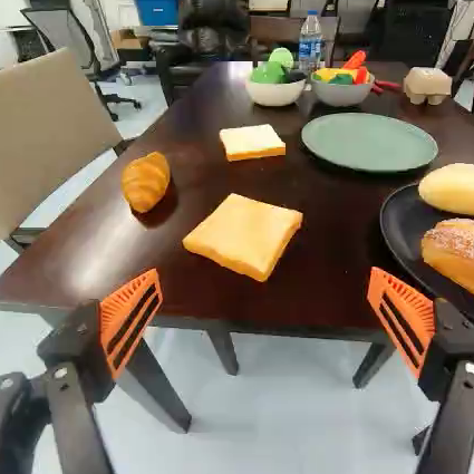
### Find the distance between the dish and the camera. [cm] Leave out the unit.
33.8

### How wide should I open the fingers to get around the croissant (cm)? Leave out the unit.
8.6

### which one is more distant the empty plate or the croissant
empty plate

